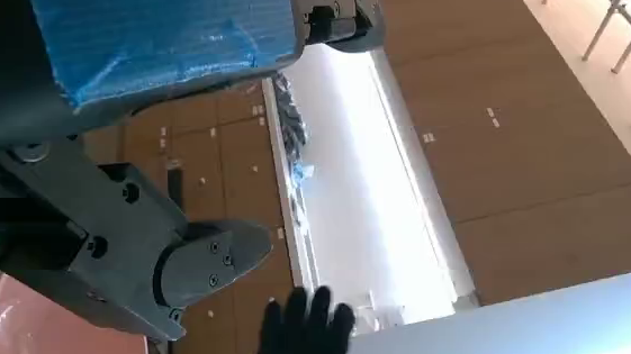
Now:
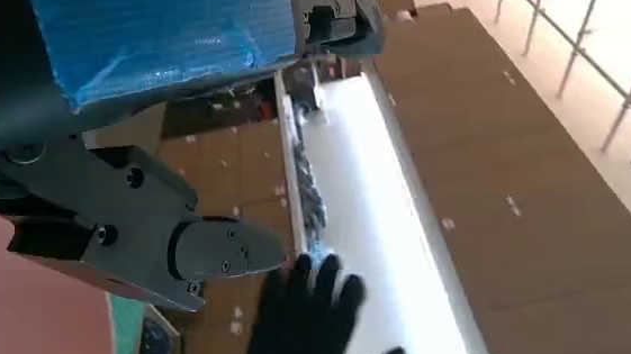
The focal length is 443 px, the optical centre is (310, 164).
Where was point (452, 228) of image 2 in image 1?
[433, 142]
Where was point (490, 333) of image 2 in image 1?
[467, 241]
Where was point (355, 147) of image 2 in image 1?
[334, 62]
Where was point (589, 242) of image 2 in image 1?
[566, 151]
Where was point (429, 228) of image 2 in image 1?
[408, 141]
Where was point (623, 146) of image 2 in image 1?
[605, 53]
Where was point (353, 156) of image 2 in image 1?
[332, 72]
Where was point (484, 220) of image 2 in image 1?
[464, 133]
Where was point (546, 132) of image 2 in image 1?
[529, 40]
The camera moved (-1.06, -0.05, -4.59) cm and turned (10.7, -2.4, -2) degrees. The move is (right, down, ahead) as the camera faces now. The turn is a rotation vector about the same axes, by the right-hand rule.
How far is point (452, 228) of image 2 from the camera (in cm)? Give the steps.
Same point in image 1: (433, 142)
Lens distortion: small
With the camera's turn undone = (433, 142) rotated by (-10.7, 2.4, 2) degrees = (454, 230)
Shift in x = 454 − 452 = 2 px, too small to triangulate
Estimated depth ≈ 227.9 cm
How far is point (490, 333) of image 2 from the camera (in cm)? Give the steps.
Same point in image 1: (467, 241)
Lens distortion: small
With the camera's turn undone = (467, 241) rotated by (-10.7, 2.4, 2) degrees = (493, 339)
Shift in y = 339 − 333 = 6 px, too small to triangulate
Estimated depth ≈ 187.3 cm
